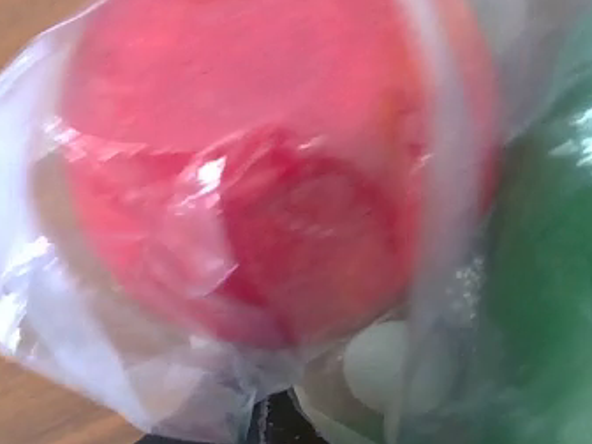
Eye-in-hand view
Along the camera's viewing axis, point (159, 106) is 13.2 cm out.
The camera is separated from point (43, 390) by 24.4 cm.
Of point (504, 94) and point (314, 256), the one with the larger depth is point (504, 94).
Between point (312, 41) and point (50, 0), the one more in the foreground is point (312, 41).
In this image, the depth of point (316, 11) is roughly 12.8 cm.
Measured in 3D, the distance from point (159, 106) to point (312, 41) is 3.2 cm.
